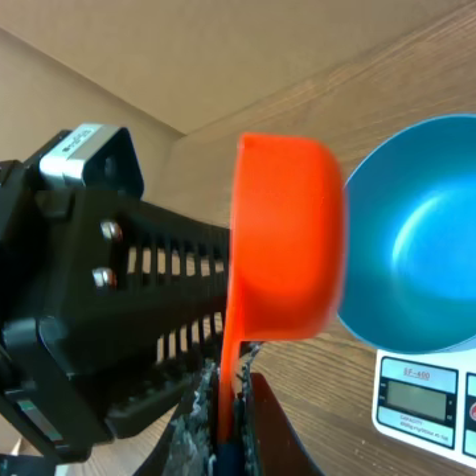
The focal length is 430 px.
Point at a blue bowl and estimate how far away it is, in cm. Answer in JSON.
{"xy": [451, 197], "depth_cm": 33.8}
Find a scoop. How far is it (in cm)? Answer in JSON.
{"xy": [287, 216], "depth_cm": 9.0}
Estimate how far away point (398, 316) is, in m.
0.33
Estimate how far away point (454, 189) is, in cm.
33.6
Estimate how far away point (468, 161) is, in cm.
31.4
